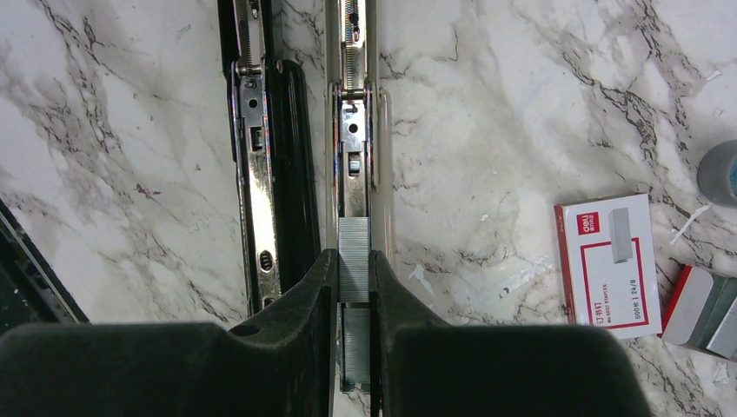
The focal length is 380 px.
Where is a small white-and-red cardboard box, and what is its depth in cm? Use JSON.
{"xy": [605, 232], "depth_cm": 17.7}
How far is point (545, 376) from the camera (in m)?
0.031
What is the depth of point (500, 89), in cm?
18.4
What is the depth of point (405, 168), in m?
0.192
